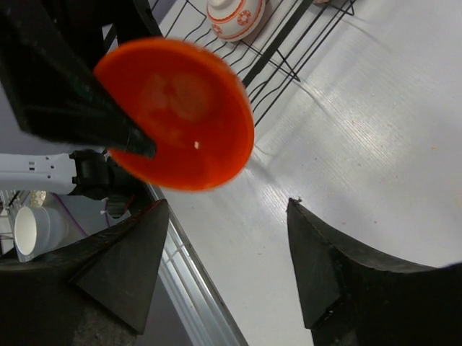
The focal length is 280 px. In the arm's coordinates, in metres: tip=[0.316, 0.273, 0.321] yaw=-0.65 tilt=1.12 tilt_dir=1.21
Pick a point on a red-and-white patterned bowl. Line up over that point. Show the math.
Red-and-white patterned bowl: pixel (234, 18)
Going straight down, the gripper lands at: (344, 213)
Gap right in the picture ≈ -0.144 m
Gap up in the picture ≈ 0.329 m
Picture right, in the arm's axes = (cos(yaw), sin(yaw)) = (cos(-0.65), sin(-0.65)) = (0.796, -0.605)
Picture up, in the arm's axes = (-sin(yaw), cos(yaw)) = (0.605, 0.796)
Move = gap right * picture right + gap up * picture up = -0.144 * (0.796, -0.605) + 0.329 * (0.605, 0.796) = (0.084, 0.349) m
New position = tip + move = (0.316, 0.273) + (0.084, 0.349) = (0.400, 0.622) m
Distance to move = sqrt(0.084^2 + 0.349^2) = 0.359 m
Already lined up (within 0.02 m)? 0.359 >= 0.02, so no
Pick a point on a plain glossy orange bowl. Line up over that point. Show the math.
Plain glossy orange bowl: pixel (182, 94)
Going straight down, the gripper lands at: (344, 213)
Gap right in the picture ≈ -0.048 m
Gap up in the picture ≈ 0.080 m
Picture right, in the arm's axes = (cos(yaw), sin(yaw)) = (cos(-0.65), sin(-0.65)) = (0.796, -0.605)
Picture up, in the arm's axes = (-sin(yaw), cos(yaw)) = (0.605, 0.796)
Move = gap right * picture right + gap up * picture up = -0.048 * (0.796, -0.605) + 0.080 * (0.605, 0.796) = (0.010, 0.093) m
New position = tip + move = (0.316, 0.273) + (0.010, 0.093) = (0.326, 0.366) m
Distance to move = sqrt(0.010^2 + 0.093^2) = 0.094 m
Already lined up (within 0.02 m)? 0.094 >= 0.02, so no
